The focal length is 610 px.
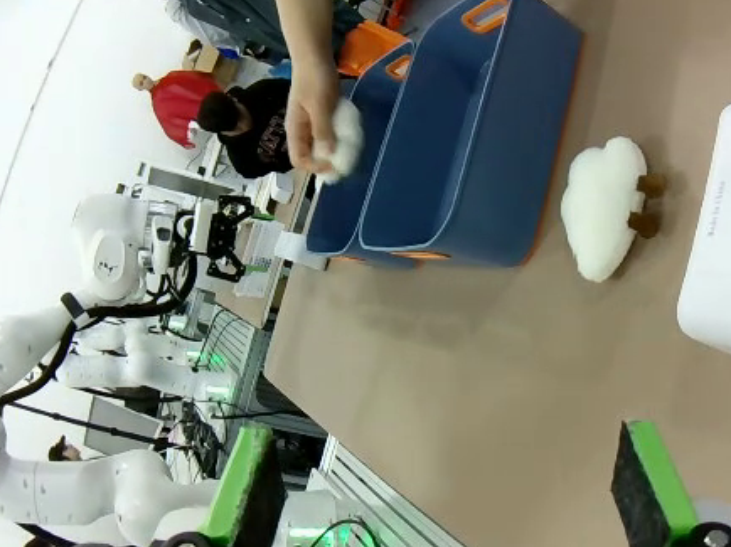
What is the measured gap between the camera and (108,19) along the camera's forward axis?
433.5 cm

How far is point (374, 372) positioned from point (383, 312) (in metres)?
0.081

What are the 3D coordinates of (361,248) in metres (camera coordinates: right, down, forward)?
(-0.005, -0.028, 0.687)

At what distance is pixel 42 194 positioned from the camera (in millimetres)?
4262

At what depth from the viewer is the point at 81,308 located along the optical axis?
38.05 inches

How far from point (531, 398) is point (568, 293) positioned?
90 mm

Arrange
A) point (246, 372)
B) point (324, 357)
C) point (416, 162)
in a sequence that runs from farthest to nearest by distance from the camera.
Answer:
1. point (246, 372)
2. point (324, 357)
3. point (416, 162)

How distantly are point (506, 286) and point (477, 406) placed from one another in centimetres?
11.3

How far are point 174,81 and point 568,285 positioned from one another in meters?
5.189

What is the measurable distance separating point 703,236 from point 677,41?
0.771ft

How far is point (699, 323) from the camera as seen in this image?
0.272m

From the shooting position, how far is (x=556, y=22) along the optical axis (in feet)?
1.716

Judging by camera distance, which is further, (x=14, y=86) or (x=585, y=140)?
(x=14, y=86)

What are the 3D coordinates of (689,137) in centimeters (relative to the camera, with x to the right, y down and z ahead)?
(23.3, -10.0, 39.1)

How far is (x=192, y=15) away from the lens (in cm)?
209.2

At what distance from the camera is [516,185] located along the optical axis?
51.0cm

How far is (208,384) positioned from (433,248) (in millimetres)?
1813

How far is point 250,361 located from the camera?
2.102 metres

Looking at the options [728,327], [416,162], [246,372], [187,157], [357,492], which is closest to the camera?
[728,327]

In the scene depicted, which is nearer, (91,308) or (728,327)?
(728,327)

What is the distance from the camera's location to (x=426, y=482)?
1.890ft

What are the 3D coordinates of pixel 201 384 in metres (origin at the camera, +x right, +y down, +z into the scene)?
(-0.608, 0.405, 2.164)

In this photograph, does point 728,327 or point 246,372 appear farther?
point 246,372
